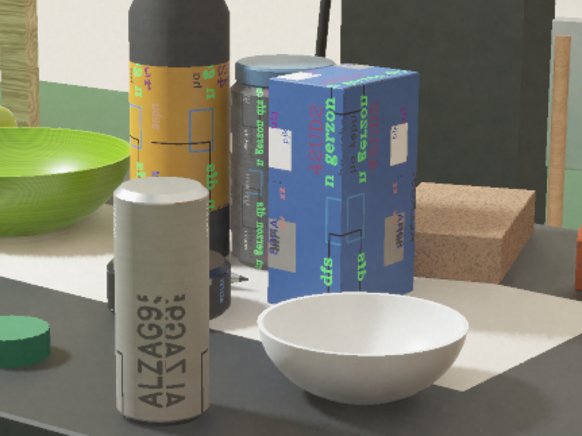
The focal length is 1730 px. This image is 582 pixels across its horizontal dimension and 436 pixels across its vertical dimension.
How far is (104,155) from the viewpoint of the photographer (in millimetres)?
1469

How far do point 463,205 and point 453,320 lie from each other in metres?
0.311

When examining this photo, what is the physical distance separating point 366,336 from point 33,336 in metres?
0.207

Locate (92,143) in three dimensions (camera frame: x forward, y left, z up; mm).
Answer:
(1481, 170, 63)

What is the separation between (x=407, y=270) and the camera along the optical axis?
1.230m

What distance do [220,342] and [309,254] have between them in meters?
0.097

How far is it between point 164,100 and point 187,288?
1.127ft

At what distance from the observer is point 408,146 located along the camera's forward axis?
1.206 meters

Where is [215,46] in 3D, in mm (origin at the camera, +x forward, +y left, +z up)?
(1276, 56, 126)

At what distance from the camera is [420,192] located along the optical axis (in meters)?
1.391

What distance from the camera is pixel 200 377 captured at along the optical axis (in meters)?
0.976

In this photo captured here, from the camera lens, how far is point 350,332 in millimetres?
1081

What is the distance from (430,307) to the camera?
3.500 feet

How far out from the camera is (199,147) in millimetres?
1285

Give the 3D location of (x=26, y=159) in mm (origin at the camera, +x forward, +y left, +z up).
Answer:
(1497, 228, 50)

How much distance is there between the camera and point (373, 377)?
0.974 m
